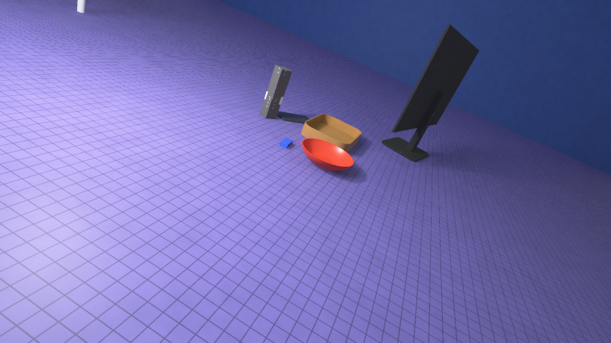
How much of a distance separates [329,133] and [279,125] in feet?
0.71

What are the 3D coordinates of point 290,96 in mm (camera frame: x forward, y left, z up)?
(1528, 67, 347)

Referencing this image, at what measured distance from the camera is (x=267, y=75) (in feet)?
5.67

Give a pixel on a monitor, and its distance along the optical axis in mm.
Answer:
(429, 92), 1248 mm

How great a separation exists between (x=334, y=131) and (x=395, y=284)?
0.78m

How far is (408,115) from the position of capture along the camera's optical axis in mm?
1195

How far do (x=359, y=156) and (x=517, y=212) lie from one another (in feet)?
2.17

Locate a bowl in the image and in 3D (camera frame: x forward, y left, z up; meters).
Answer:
(326, 154), at (1.031, -0.067, 0.052)

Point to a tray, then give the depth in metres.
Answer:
(332,131), 1.289 metres

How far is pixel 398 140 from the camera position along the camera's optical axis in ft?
4.95

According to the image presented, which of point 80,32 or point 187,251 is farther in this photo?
point 80,32

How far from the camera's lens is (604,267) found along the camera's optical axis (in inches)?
43.05

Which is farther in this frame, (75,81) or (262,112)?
(262,112)

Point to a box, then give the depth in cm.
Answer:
(275,92), 110.3 cm

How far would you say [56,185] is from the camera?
1.704ft

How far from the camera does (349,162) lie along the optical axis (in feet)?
3.24

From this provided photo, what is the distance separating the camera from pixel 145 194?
1.891 feet

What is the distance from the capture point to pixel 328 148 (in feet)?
3.41

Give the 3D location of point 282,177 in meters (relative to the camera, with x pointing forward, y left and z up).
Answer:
(0.814, 0.056, -0.016)

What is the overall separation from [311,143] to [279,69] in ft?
0.90

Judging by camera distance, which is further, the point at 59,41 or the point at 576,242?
the point at 576,242
